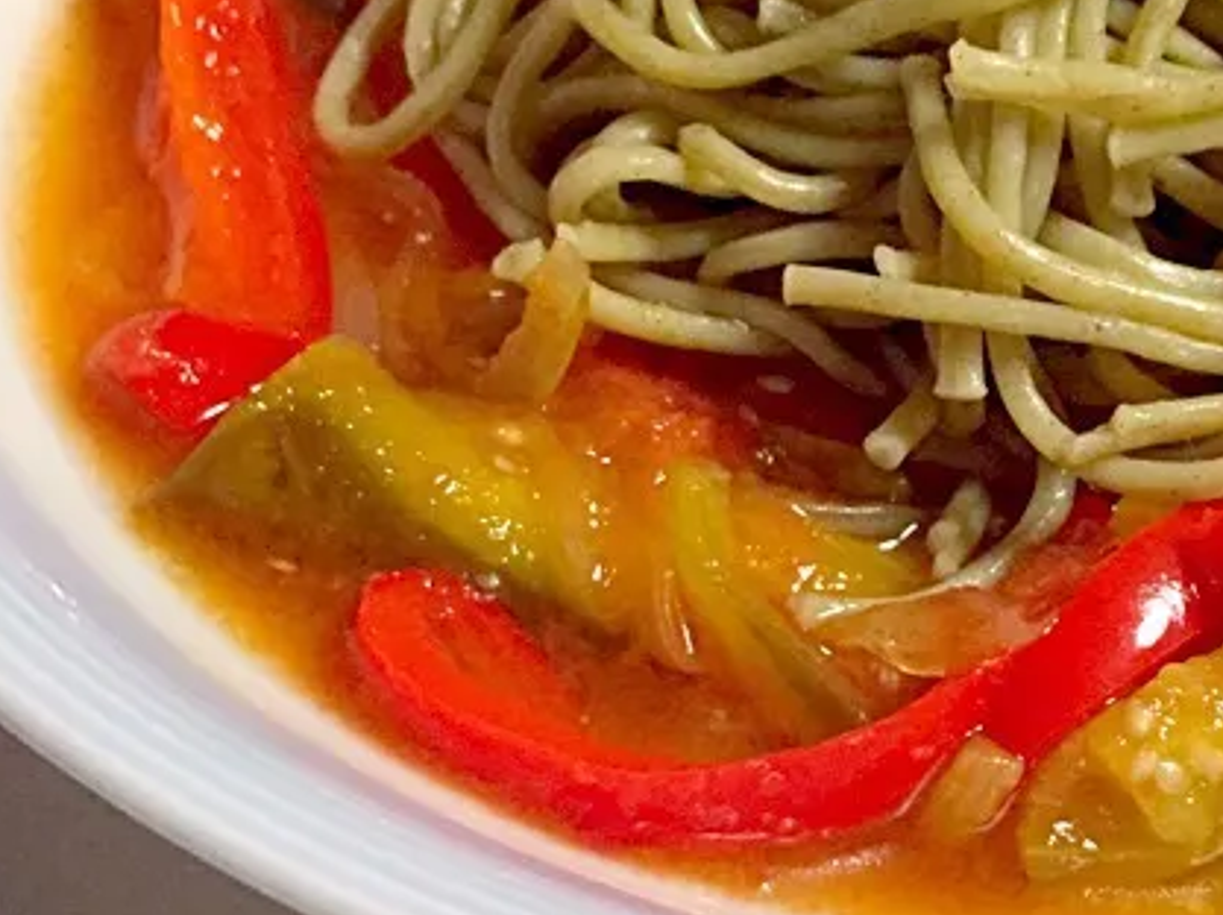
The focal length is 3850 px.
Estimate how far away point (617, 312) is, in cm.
39.2
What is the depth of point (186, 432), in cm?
37.6
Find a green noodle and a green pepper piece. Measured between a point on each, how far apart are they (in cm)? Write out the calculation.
Green noodle: pixel (1118, 4), depth: about 39.6 cm
Green pepper piece: pixel (406, 482), depth: about 36.8 cm
Difference across the image: about 8.7 cm
Depth difference = 39.6 - 36.8 = 2.8 cm
Total distance = sqrt(difference across the image^2 + depth difference^2) = sqrt(8.7^2 + 2.8^2) = 9.1 cm
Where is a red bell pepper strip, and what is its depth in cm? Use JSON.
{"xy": [212, 101], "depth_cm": 40.1}
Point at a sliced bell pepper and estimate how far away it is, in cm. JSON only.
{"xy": [764, 793], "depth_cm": 35.0}
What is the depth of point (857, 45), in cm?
39.5
